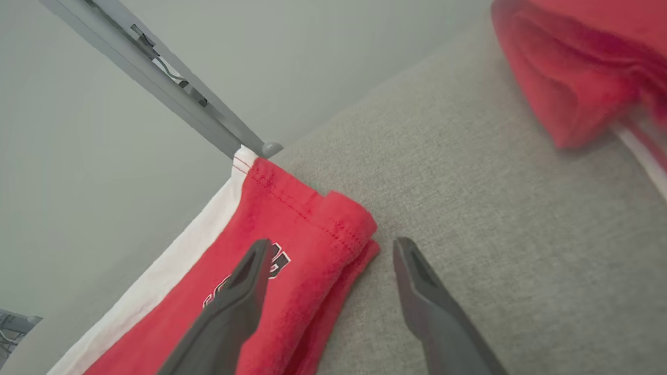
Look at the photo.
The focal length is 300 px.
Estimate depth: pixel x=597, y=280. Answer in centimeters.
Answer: About 10.4 cm.
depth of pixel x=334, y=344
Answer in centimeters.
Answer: Looks like 13.9 cm.
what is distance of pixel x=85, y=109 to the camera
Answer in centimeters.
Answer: The camera is 47.6 cm from pixel x=85, y=109.
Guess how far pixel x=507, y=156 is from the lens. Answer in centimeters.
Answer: 15.7 cm.
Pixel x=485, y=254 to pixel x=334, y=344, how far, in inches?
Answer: Close to 3.1 in.
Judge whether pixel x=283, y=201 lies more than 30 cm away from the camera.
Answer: no
